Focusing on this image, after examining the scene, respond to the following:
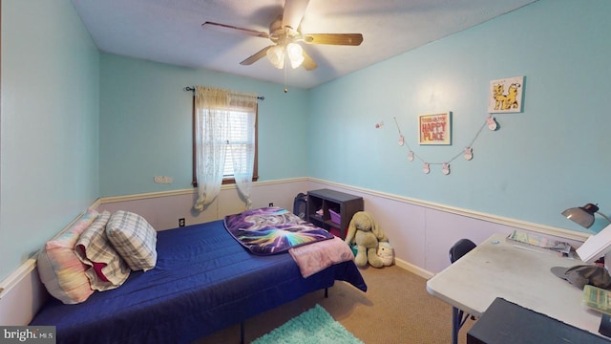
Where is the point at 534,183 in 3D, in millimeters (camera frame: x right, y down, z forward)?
(1733, 90, 1708)

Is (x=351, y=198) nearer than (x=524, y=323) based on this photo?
No

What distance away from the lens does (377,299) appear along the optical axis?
6.81 ft

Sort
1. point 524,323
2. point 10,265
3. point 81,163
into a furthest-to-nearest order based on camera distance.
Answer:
point 81,163 > point 10,265 > point 524,323

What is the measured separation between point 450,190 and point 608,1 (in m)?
1.54

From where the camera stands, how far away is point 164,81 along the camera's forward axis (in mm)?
2820

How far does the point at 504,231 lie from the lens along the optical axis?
6.08 ft

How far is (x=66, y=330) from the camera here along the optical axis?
1082 millimetres

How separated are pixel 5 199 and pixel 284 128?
3125 millimetres

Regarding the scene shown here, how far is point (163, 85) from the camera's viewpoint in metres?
2.82

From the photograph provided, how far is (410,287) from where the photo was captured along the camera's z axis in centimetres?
225

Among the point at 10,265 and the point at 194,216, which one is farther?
the point at 194,216

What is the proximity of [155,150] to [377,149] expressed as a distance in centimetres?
280

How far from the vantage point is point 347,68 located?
296 centimetres

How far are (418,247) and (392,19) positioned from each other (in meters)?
2.23

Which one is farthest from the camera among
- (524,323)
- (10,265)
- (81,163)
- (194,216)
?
(194,216)

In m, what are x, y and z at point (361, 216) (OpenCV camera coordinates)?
(0.69, 0.55, 2.78)

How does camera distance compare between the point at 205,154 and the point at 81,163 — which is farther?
the point at 205,154

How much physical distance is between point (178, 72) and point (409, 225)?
340 centimetres

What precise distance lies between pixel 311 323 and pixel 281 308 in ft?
1.10

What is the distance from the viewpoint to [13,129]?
1011mm

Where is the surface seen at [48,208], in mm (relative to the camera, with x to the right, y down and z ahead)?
(-1515, 216, 1327)

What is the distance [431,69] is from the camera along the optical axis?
226cm
